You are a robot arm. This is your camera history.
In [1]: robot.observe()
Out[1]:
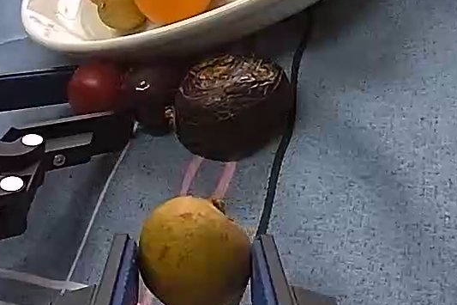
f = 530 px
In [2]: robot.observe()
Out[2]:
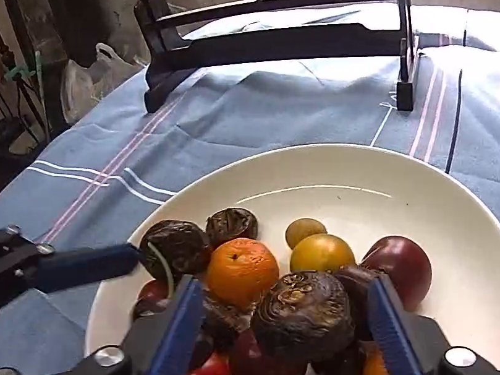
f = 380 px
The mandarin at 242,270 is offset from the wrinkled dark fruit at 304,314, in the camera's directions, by 32 mm to the left, 4 mm up and 64 mm forward.
